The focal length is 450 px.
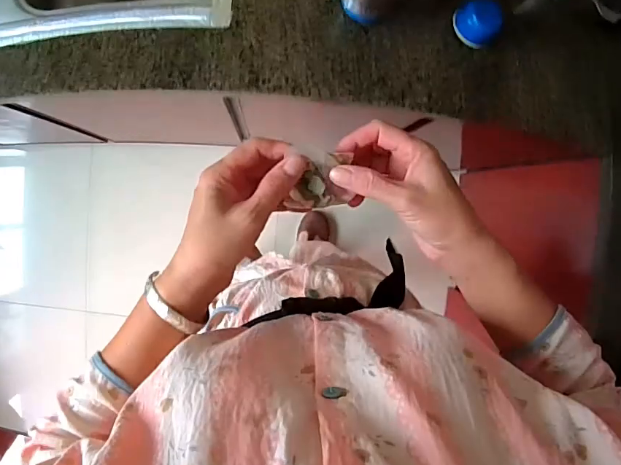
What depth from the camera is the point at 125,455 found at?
0.208 meters

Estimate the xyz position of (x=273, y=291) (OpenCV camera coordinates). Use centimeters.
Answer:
(-3.8, 6.1, 45.9)

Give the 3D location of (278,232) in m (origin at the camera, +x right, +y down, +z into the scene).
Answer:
(-0.098, 0.000, 1.371)

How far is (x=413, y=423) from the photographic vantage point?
0.733ft

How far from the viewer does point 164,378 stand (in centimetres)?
26.9

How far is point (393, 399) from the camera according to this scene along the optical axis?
241 mm

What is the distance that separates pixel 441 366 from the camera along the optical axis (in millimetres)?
267

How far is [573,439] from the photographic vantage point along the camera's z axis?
0.681 ft

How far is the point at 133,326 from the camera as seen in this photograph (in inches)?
12.57

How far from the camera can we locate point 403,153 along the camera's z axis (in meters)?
0.344

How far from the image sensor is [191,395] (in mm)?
246

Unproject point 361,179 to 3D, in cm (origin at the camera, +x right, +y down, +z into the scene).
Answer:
(3.9, -4.0, 33.3)
